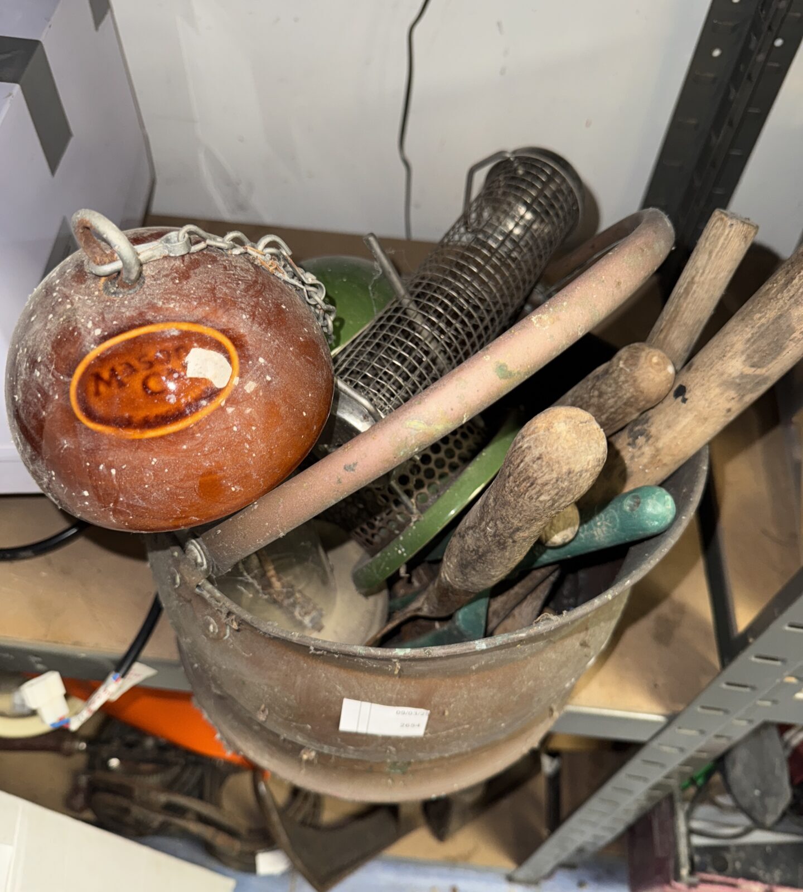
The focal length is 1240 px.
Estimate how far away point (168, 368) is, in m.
0.613
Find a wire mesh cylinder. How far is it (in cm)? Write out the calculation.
Location: (467, 281)
Edges: (365, 397), (569, 165)
Size in the image = sqrt((569 - 365)^2 + (397 - 165)^2) = 309 px
Real size: about 20.7 cm
Distance from the camera = focal length * real size / size in the image = 1240 * 20.7 / 309 = 83.1 cm
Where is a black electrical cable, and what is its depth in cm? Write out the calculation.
Location: (140, 638)
Edges: (120, 675), (158, 592)
Size in the image = sqrt((158 - 120)^2 + (675 - 592)^2) = 91 px
Real size: about 6.7 cm
Distance from the camera = focal length * real size / size in the image = 1240 * 6.7 / 91 = 91.3 cm
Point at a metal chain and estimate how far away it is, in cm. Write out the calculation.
Location: (235, 246)
Edges: (87, 258), (322, 284)
Size in the image = sqrt((322 - 87)^2 + (284 - 258)^2) = 236 px
Real size: about 13.1 cm
Distance from the camera = focal length * real size / size in the image = 1240 * 13.1 / 236 = 68.8 cm
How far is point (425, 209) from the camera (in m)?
1.171
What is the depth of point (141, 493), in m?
0.629
